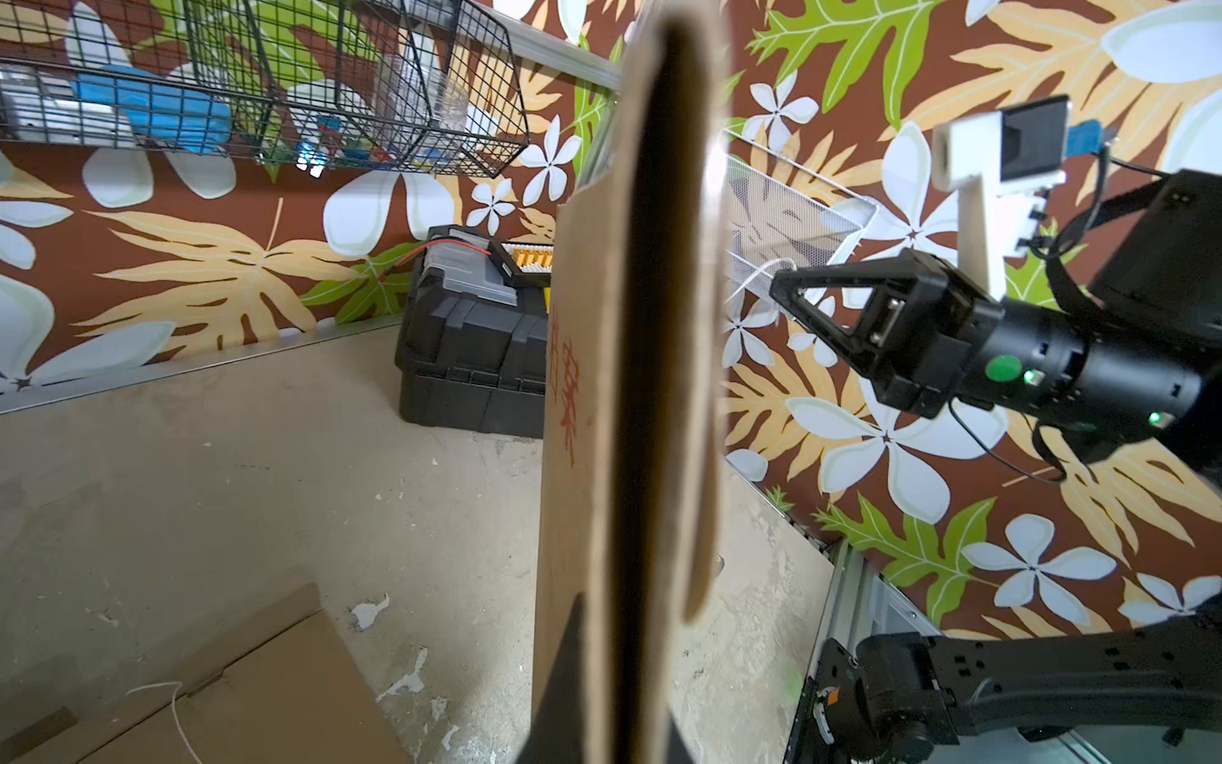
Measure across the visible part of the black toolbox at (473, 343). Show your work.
True size ≈ 20.5 cm
Opposite edges: (465, 428), (483, 254)
Size in pixels = √((483 - 465)² + (428 - 254)²) = 175 px
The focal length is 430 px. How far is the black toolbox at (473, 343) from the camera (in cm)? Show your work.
Depth = focal length · true size / size in pixels = 430 · 20.5 / 175 = 50.4 cm
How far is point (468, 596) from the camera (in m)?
0.427
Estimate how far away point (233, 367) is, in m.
0.493
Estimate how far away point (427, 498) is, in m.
0.479
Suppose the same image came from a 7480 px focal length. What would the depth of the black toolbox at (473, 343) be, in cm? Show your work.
Depth = focal length · true size / size in pixels = 7480 · 20.5 / 175 = 876.2 cm
